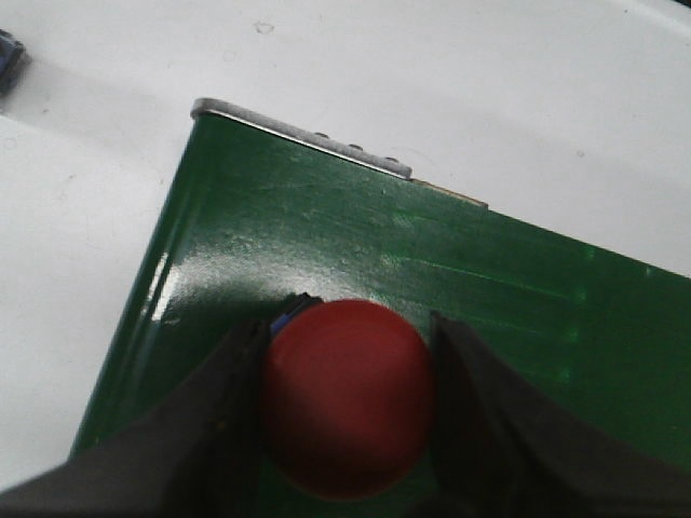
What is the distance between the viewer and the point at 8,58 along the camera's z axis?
22.1 centimetres

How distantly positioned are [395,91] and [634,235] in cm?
15.3

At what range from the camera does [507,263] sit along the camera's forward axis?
0.199 m

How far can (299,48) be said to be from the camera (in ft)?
0.888

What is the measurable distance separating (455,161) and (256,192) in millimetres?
131

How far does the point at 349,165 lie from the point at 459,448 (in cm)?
11.4

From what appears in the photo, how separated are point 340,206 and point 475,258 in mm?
54

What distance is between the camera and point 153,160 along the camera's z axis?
0.811 feet

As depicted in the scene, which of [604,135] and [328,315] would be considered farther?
[604,135]

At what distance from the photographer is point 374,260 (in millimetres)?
189

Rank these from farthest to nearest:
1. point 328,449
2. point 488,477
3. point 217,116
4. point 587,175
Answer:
point 587,175, point 217,116, point 328,449, point 488,477

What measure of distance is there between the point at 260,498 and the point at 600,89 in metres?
0.274

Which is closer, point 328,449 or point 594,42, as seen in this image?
point 328,449

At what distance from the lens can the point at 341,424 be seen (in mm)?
105

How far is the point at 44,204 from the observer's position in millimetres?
235

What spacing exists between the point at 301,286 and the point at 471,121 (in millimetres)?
152

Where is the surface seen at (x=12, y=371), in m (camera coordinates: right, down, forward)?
(-0.139, 0.057, 0.223)

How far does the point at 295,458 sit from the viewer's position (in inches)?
4.22

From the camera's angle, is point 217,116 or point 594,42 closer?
point 217,116

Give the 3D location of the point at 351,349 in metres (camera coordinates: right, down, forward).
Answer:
(0.001, 0.024, 0.111)

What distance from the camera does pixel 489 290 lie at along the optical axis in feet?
0.643

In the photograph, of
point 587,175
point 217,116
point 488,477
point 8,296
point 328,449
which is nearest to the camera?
point 488,477

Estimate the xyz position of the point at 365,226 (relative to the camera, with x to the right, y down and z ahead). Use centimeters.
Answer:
(0.7, -0.3, 19.0)
